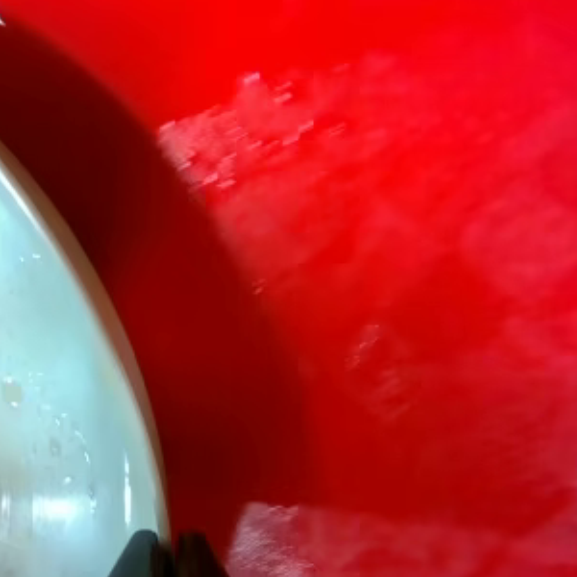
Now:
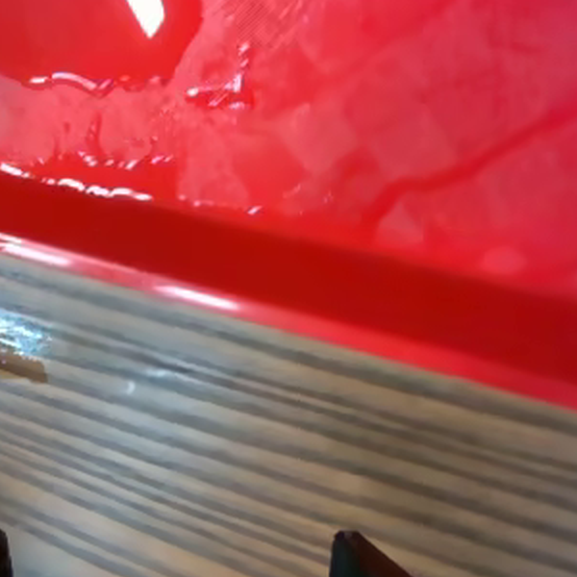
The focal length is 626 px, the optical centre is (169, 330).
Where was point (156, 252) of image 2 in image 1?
out of view
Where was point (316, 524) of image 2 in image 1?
out of view
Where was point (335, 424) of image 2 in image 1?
out of view
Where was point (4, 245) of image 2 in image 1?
out of view
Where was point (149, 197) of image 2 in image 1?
out of view
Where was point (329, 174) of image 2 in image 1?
out of view
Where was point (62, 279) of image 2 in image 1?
out of view
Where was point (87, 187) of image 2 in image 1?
out of view
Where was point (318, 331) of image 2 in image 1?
out of view
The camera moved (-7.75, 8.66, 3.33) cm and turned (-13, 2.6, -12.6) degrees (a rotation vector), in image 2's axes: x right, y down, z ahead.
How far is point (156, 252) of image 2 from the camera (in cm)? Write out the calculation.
Match in image 1: out of view, so can't triangulate
Depth ≈ 13.5 cm
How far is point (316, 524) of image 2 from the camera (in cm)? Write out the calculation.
Match in image 1: out of view, so can't triangulate
Depth ≈ 16.2 cm
